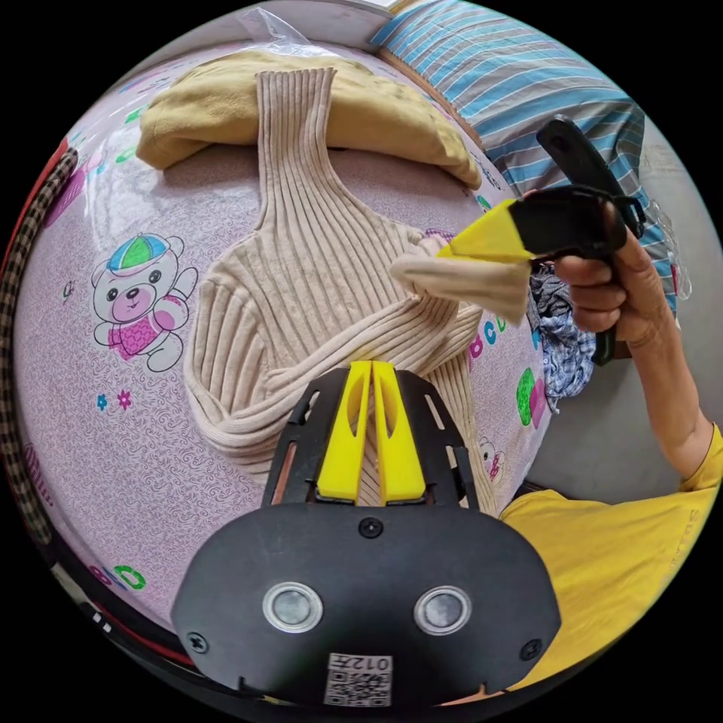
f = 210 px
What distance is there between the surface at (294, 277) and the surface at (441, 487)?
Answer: ~7.7 in
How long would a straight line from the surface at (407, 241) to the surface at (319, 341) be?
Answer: ~7.0 in
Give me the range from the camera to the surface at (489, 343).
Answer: ~13.8 in
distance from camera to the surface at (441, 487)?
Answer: ~2.4 in
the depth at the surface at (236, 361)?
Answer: ~6.1 in
